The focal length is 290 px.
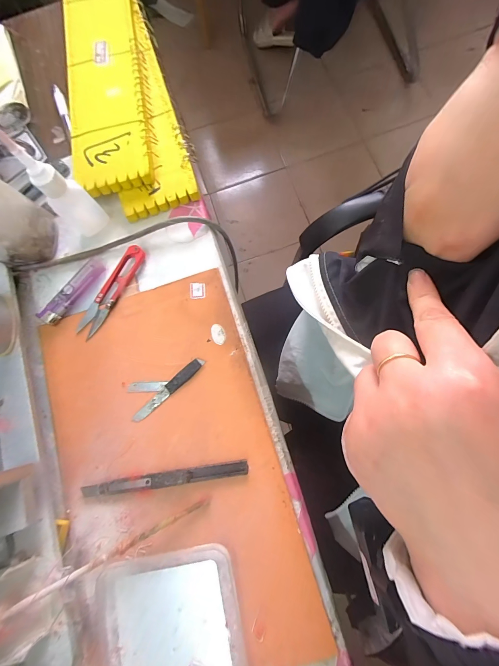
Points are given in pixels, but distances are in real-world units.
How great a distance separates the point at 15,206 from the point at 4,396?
0.561ft

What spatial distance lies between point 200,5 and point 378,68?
0.769 metres

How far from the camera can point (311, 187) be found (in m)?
1.073

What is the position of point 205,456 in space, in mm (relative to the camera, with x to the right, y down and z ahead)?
(-38, 106, 250)

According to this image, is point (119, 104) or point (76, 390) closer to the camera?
point (76, 390)

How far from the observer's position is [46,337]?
11.34 inches

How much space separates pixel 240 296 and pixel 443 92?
1054 millimetres

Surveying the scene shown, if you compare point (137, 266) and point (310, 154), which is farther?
point (310, 154)

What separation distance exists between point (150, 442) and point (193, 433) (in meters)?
0.039

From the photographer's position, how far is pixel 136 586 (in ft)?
0.759

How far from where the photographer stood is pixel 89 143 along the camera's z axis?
30.5 cm

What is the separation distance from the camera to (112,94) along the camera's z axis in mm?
317

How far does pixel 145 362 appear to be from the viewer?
275 millimetres

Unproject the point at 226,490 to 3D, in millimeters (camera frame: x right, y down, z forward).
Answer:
(-19, 131, 242)

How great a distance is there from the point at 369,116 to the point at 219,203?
2.174 feet

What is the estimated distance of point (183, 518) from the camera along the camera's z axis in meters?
0.238

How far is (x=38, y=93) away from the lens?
13.99 inches

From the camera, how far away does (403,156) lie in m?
1.076

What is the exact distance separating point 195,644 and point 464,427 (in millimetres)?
261

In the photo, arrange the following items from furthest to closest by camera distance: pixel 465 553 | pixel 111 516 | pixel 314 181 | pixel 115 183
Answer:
pixel 314 181 > pixel 115 183 > pixel 111 516 > pixel 465 553

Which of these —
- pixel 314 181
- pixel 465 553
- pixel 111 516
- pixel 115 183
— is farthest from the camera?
pixel 314 181

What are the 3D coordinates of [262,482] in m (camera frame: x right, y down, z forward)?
(0.010, 0.123, 0.240)

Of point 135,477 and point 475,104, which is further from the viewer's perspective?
point 135,477
